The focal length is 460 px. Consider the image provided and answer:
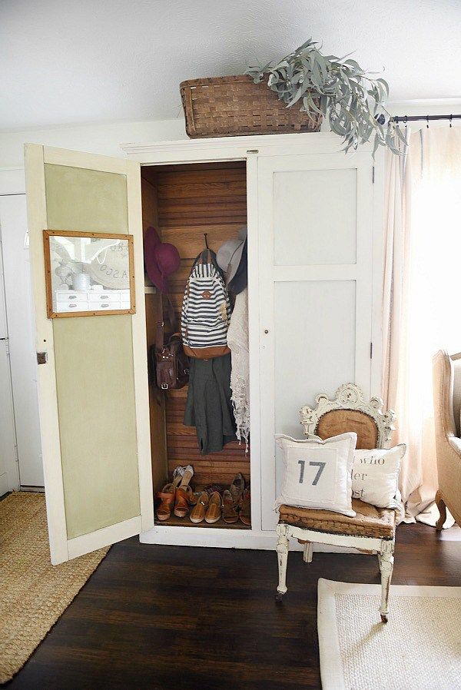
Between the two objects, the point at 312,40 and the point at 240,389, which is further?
the point at 240,389

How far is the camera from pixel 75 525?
2.41 m

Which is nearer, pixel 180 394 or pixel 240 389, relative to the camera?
pixel 240 389

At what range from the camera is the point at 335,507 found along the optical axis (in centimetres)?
202

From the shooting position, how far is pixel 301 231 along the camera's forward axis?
2371mm

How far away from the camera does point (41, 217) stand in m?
2.21

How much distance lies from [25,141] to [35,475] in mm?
2300

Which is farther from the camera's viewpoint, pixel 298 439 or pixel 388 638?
pixel 298 439

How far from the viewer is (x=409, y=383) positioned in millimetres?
2840

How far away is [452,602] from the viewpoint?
210 centimetres

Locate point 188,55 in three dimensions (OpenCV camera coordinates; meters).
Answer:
(-0.19, -1.33, 2.13)

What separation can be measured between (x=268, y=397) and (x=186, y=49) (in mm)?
1702

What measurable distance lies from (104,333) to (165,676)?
1.53m

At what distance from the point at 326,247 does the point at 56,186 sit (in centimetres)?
137

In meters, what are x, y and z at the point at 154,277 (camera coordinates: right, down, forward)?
(-0.46, -0.41, 2.81)

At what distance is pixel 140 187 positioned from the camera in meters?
2.56

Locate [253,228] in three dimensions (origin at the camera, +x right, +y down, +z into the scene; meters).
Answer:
(0.12, -0.60, 2.39)

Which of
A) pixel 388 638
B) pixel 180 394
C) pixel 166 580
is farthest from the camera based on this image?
pixel 180 394

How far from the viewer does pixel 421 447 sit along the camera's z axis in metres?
2.87

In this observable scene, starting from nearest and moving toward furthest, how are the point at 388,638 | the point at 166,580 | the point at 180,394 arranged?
the point at 388,638, the point at 166,580, the point at 180,394

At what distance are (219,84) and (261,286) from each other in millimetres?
978

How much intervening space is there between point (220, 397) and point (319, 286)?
911 mm

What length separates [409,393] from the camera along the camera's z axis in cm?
284
